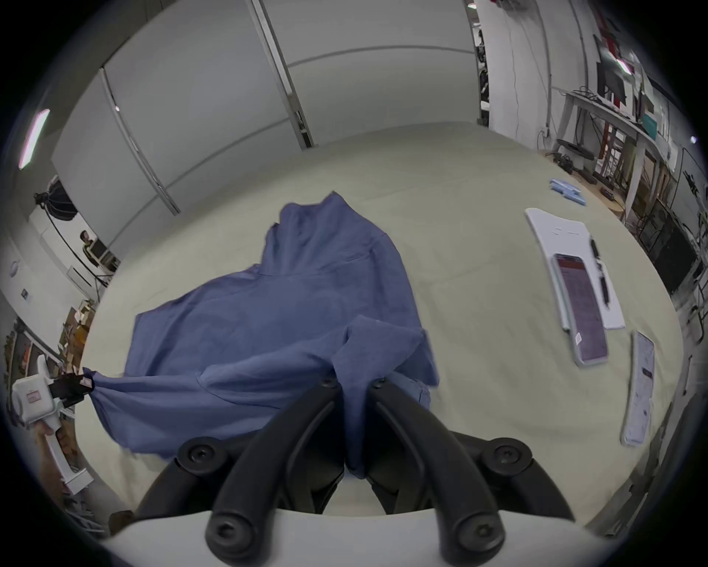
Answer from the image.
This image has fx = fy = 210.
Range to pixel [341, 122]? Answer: 95.5 centimetres.
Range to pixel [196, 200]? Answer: 107.2 centimetres.
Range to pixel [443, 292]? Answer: 22.9 centimetres.
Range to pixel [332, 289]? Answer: 25.8 centimetres.
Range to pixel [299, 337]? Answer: 22.8 centimetres.
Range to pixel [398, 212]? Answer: 32.9 centimetres.
